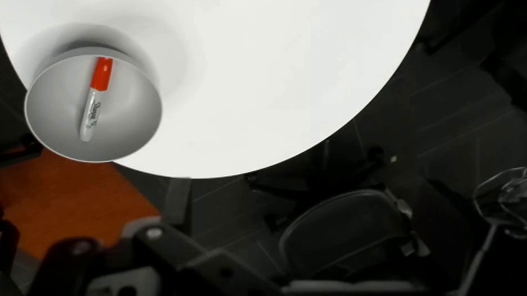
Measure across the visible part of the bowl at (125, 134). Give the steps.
Physical size ≈ 16.5 cm
Opposite edges: (42, 144), (141, 69)
Size in the image = √((141 - 42)² + (144 - 69)²) = 124 px
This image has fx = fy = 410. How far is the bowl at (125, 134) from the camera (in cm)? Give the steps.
Depth = focal length × physical size / size in the image = 410 × 16.5 / 124 = 54.6 cm
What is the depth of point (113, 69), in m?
0.57
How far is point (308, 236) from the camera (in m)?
1.69
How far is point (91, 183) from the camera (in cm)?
168.3
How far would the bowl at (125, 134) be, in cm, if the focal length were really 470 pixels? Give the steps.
Depth = focal length × physical size / size in the image = 470 × 16.5 / 124 = 62.5 cm
